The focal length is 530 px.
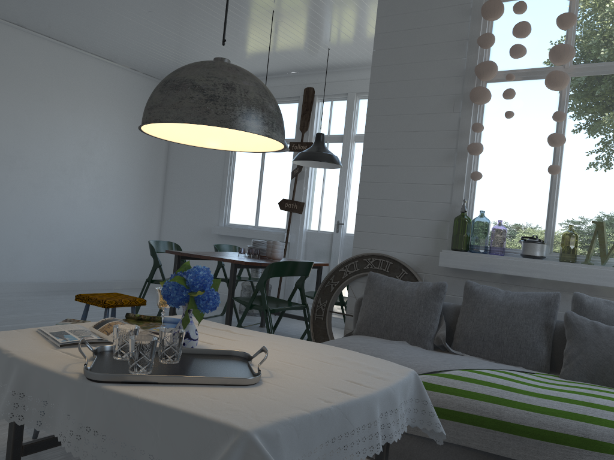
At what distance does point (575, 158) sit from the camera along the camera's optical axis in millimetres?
3888

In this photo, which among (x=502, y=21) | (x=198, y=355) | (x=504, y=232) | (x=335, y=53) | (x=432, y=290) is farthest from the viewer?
(x=504, y=232)

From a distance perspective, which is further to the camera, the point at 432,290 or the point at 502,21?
the point at 502,21

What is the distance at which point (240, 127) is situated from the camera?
1.94 meters

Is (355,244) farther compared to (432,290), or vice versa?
(355,244)

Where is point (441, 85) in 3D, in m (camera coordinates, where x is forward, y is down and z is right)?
(4.41, -1.27, 1.11)

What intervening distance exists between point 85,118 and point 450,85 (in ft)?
19.8

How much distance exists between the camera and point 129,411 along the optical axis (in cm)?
157

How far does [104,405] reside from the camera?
5.27 feet

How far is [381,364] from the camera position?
2293 mm

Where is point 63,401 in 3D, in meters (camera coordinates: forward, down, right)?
(1.71, 0.52, -0.78)

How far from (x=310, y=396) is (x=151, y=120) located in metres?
1.15

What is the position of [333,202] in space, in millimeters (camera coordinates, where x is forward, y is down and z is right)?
(7733, -546, 379)

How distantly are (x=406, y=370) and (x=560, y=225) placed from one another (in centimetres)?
232

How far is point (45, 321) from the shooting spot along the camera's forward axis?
5.81 m

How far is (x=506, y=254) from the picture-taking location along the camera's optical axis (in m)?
4.08

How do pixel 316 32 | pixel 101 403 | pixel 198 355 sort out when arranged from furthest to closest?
pixel 316 32 > pixel 198 355 > pixel 101 403

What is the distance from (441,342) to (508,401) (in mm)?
921

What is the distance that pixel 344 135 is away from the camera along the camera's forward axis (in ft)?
24.9

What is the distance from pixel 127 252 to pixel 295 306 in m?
5.11

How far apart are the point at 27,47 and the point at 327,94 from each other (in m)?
4.24

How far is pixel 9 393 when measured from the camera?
5.95 ft

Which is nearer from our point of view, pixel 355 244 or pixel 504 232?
pixel 355 244
